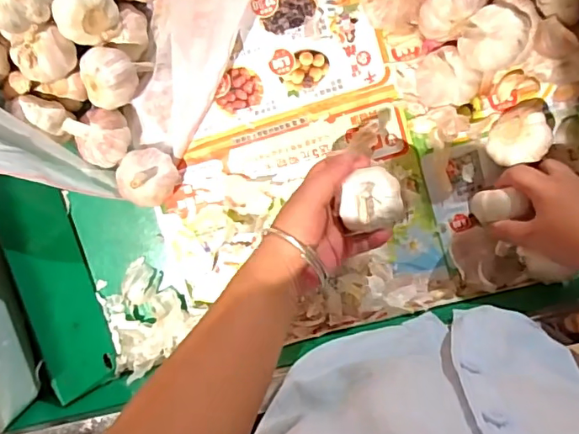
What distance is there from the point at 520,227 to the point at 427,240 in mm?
95

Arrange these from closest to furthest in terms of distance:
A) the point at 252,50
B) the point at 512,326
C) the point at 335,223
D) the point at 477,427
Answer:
the point at 477,427 → the point at 512,326 → the point at 335,223 → the point at 252,50

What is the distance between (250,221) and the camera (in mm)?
512

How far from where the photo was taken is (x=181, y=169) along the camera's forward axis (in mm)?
516

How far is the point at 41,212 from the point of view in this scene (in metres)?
0.51

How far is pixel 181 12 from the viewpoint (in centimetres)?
47.6

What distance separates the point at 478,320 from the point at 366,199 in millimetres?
122

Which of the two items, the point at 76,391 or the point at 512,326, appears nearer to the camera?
the point at 512,326

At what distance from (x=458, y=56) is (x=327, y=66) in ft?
0.38

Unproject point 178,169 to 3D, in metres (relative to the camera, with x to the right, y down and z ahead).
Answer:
(-0.110, -0.047, 0.516)

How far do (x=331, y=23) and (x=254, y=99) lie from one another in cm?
10.0

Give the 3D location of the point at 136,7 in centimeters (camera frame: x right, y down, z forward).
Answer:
(-14.2, -19.5, 47.8)

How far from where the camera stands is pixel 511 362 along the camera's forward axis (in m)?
0.35

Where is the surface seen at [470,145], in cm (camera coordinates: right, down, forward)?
(16.9, -6.7, 48.9)

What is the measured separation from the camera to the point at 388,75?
48.6 cm

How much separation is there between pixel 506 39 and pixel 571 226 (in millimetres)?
151

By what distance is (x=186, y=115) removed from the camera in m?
0.50

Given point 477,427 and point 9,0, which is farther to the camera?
point 9,0

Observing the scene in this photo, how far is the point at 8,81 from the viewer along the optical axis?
460 mm

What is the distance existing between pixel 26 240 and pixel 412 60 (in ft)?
1.32

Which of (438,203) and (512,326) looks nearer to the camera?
(512,326)

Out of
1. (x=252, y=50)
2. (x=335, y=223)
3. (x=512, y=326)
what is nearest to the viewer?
(x=512, y=326)

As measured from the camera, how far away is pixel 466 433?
9.84 inches
